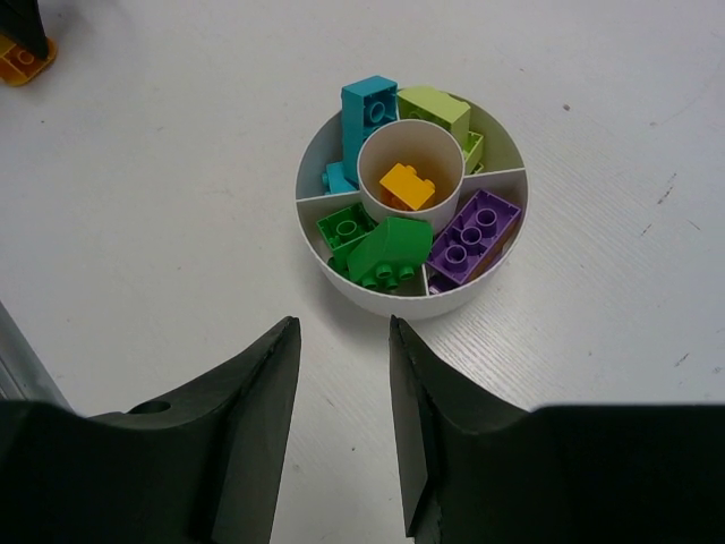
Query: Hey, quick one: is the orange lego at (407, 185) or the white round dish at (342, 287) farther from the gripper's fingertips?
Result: orange lego
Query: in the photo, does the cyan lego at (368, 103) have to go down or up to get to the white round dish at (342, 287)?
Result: down
